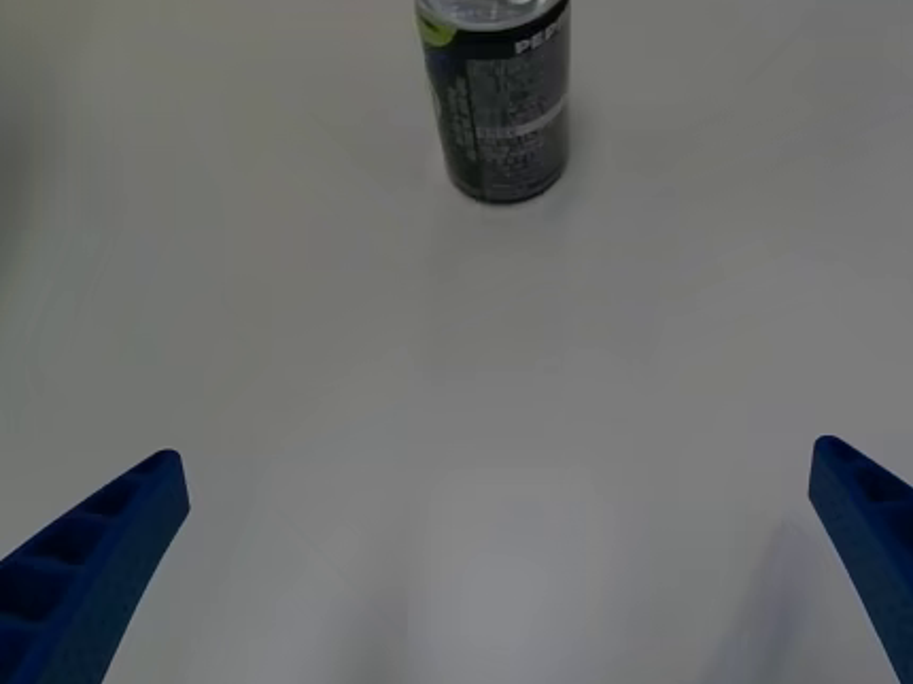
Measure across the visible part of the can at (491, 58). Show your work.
True size ≈ 4.8 cm
Opposite edges: (425, 58), (567, 58)
Size in the image = 567 − 425 = 142 px
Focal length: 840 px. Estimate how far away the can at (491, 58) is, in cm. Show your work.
Distance = focal length × true size ÷ size in the image = 840 × 4.8 ÷ 142 = 28.4 cm
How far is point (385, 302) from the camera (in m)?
0.325
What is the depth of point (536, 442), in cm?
29.4
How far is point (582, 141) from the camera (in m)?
0.357
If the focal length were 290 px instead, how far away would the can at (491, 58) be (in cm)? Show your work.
Distance = focal length × true size ÷ size in the image = 290 × 4.8 ÷ 142 = 9.8 cm
